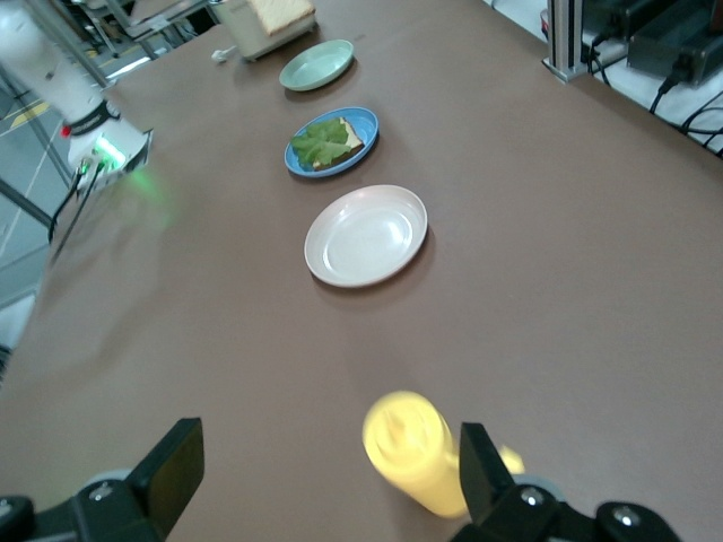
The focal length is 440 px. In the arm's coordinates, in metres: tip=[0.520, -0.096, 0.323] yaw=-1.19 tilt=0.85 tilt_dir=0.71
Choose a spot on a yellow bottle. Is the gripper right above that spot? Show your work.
Yellow bottle: pixel (410, 445)
Going straight down, the gripper lands at: (474, 539)
Error right in the picture ≈ -0.009 m
Error up in the picture ≈ 0.039 m
Picture right, in the arm's axes = (cos(yaw), sin(yaw)) = (cos(-1.19), sin(-1.19)) = (0.372, -0.928)
Picture up, in the arm's axes = (-sin(yaw), cos(yaw)) = (0.928, 0.372)
Move = error right * picture right + error up * picture up = -0.009 * (0.372, -0.928) + 0.039 * (0.928, 0.372) = (0.033, 0.023) m
Goal = tip + move = (0.520, -0.096) + (0.033, 0.023) = (0.553, -0.073) m
Distance to move = sqrt(0.033^2 + 0.023^2) = 0.040 m
Lined up (within 0.02 m)? 0.040 >= 0.02, so no
